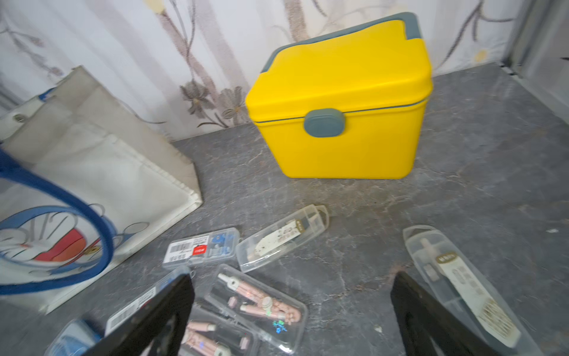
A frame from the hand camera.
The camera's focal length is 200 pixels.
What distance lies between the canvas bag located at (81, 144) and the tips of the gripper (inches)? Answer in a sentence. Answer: The canvas bag lies roughly 12.5 inches from the fingertips.
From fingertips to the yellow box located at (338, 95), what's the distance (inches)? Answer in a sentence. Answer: The gap between the jaw tips and the yellow box is about 7.0 inches.
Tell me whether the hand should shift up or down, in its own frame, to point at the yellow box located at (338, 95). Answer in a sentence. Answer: In the end effector's frame, the vertical direction toward the yellow box located at (338, 95) is up.
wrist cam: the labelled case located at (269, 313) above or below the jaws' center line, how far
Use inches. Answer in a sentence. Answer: In the tool frame, the labelled case located at (269, 313)'s up/down displacement from the approach line is 6.0 inches down.
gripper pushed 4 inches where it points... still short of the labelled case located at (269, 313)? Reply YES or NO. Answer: NO.
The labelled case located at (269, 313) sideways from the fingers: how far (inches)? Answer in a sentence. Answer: The lateral shift required before the jaws line up with the labelled case located at (269, 313) is 0.9 inches left.
